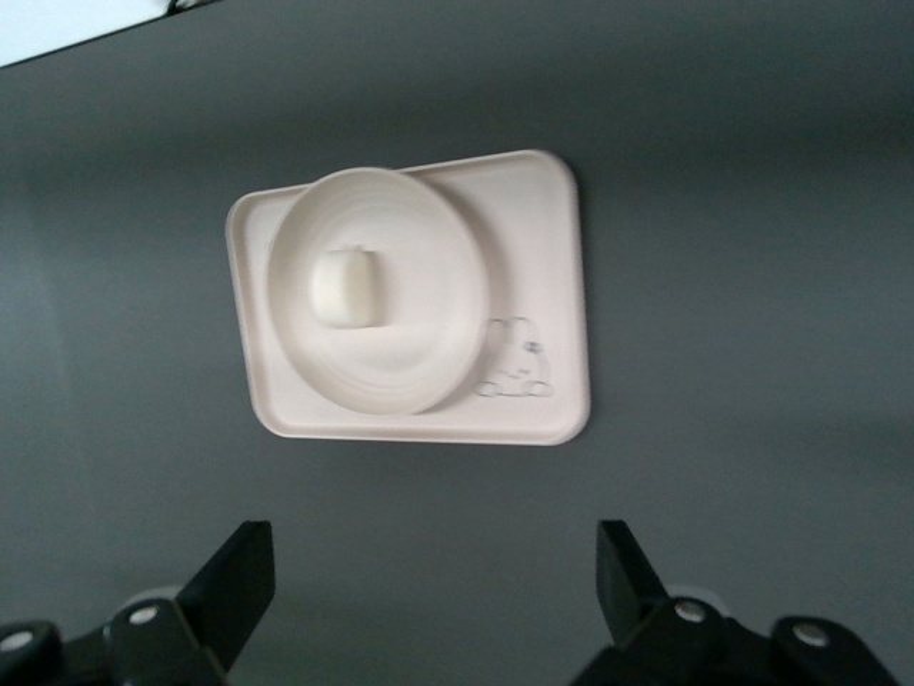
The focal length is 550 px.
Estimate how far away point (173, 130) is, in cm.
49.6
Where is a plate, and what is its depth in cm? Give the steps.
Location: (397, 365)
Edge pixels: (378, 169), (378, 413)
Span in the image = 413 - 169 = 244 px
Real span ~ 20.0 cm
Distance = focal length * real span / span in the image = 550 * 20.0 / 244 = 45.1 cm
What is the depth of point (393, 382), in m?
0.467
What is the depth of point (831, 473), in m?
0.374
